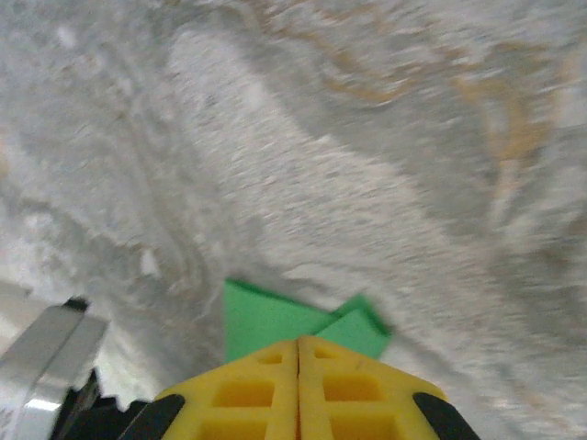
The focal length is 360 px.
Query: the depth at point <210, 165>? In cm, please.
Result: 16.9
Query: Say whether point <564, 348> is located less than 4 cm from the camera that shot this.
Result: No
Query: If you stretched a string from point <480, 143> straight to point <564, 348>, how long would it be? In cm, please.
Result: 5.6
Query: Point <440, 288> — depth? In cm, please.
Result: 10.8
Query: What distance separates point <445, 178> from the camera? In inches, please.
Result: 4.0
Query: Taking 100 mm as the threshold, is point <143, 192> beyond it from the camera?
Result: Yes
